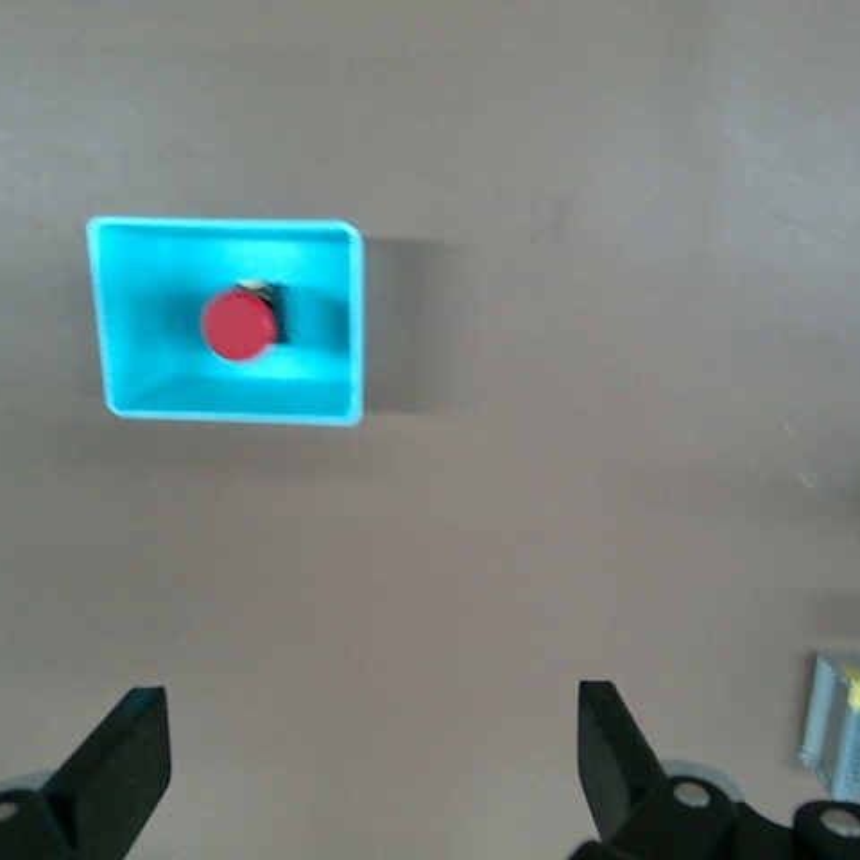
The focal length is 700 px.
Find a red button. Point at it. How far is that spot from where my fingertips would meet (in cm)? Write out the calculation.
Where the fingertips would meet: pixel (377, 700), depth: about 16.4 cm
Red button: pixel (239, 323), depth: about 36.7 cm
Ahead = object depth - fingertip depth = 36.7 - 16.4 = 20.3 cm
Right of the fingertips: about -8.6 cm
Down from the fingertips: about -12.3 cm
Distance = sqrt(ahead^2 + right^2 + down^2) = sqrt(20.3^2 + (-8.6)^2 + (-12.3)^2) = 25.2 cm
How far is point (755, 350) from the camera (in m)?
0.438
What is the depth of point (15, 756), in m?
0.554
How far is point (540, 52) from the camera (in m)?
0.394
